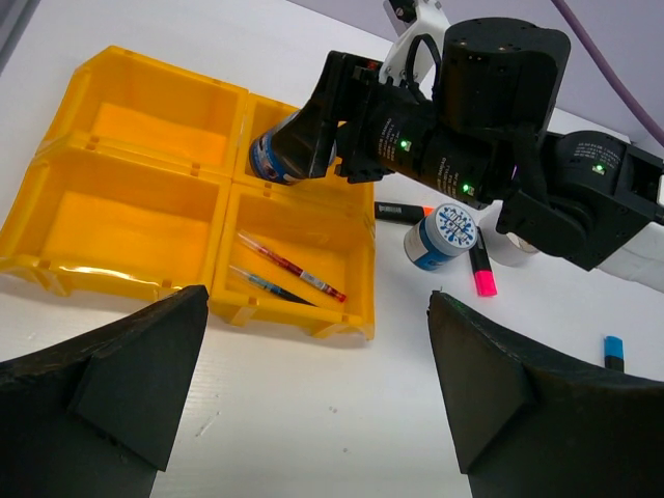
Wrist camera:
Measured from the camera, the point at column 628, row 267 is 26.3 centimetres away.
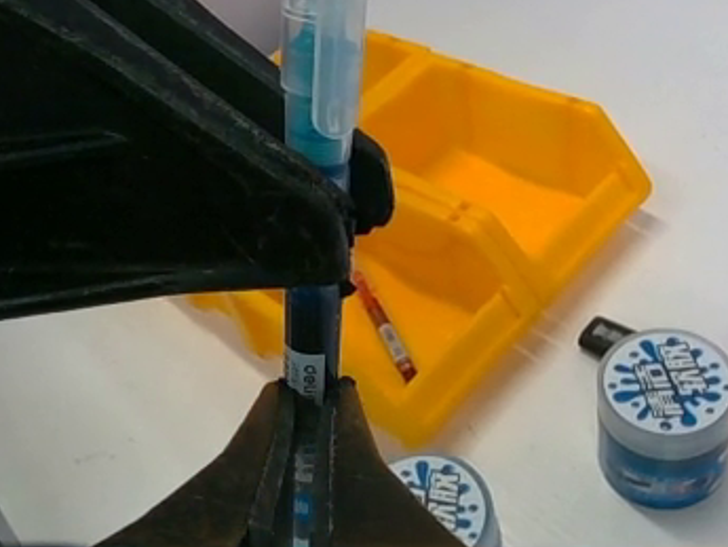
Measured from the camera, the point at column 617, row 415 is 38.7 centimetres away.
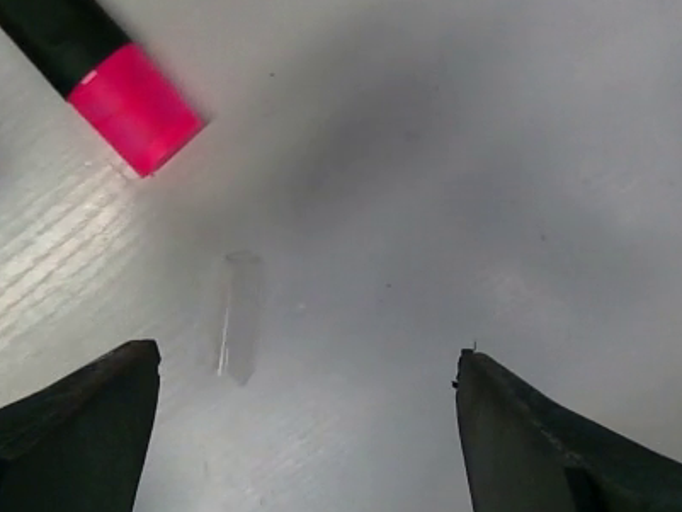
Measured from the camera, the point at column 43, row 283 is 22.0 centimetres away.
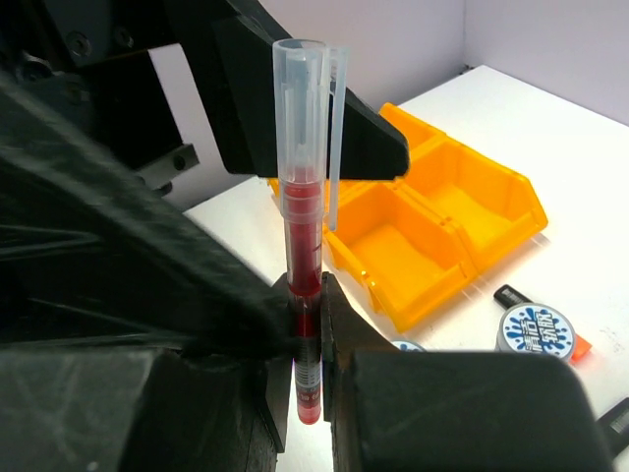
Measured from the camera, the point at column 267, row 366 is 8.0 centimetres away.
